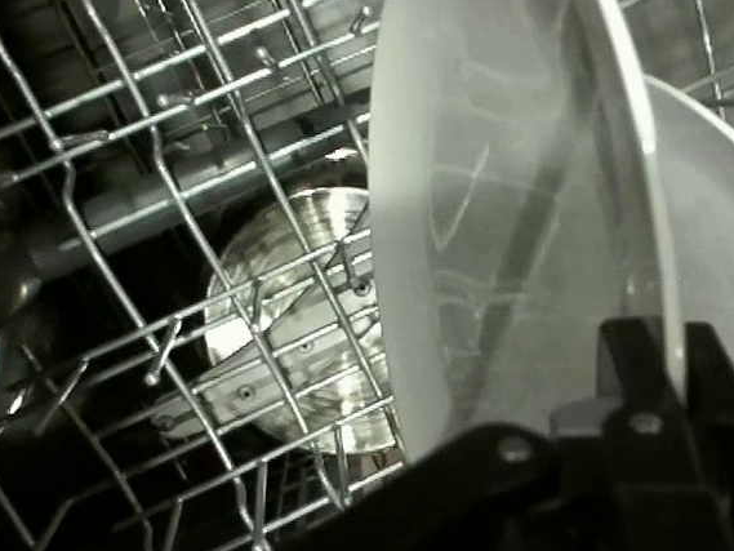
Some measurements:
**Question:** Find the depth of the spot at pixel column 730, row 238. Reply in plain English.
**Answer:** About 0.329 m from the camera.

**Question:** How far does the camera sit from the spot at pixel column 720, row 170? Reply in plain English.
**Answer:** The spot at pixel column 720, row 170 sits about 0.310 m away.

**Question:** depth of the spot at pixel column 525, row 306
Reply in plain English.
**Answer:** 0.225 m, roughly.

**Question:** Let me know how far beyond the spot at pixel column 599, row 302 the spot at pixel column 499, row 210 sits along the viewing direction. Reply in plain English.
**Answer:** About 0.046 m.

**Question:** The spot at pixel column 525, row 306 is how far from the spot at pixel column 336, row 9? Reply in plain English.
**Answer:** My estimate is 0.262 m.

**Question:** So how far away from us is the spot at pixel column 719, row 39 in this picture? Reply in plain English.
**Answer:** Close to 0.435 m.

